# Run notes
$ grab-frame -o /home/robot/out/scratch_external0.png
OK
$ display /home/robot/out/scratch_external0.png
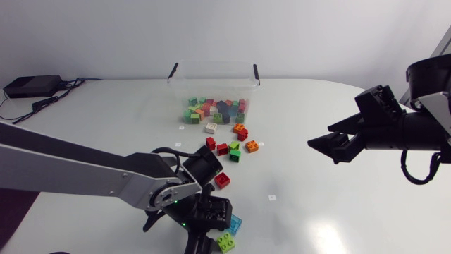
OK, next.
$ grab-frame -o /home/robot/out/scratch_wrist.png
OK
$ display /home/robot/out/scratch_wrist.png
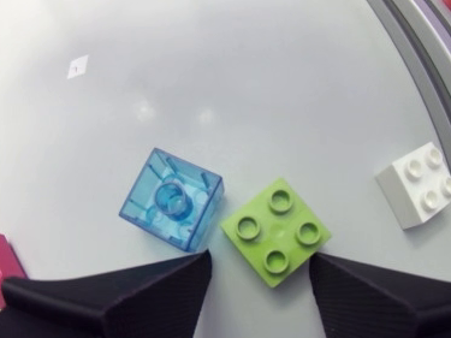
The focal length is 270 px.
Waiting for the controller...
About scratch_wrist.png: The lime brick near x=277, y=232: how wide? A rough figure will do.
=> 0.03 m.
